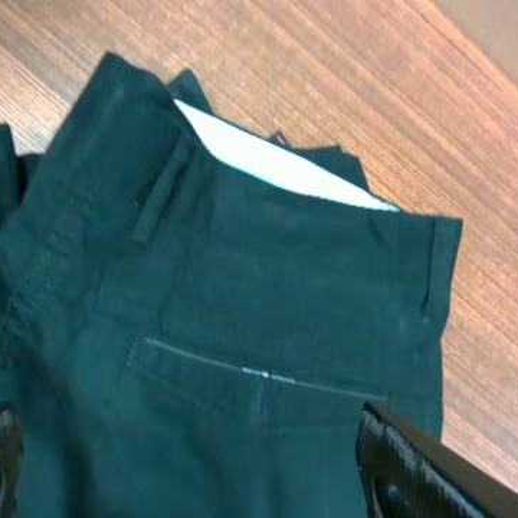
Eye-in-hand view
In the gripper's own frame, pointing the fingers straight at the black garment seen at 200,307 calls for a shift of 0.004m right and 0.072m down.
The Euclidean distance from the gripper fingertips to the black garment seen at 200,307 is 0.176m.
